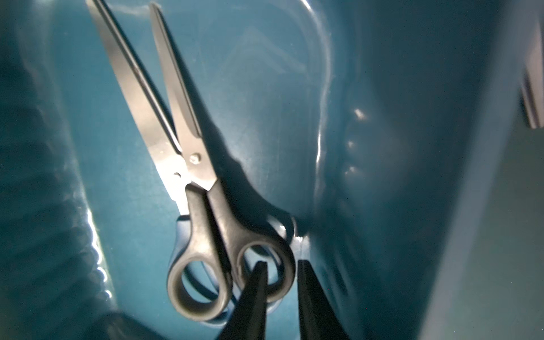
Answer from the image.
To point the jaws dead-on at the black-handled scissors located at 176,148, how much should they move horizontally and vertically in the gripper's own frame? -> 5.2 centimeters to the left and 5.2 centimeters up
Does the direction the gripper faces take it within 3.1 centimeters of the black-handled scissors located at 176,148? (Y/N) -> N
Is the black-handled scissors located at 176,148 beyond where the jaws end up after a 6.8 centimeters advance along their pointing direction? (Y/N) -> N
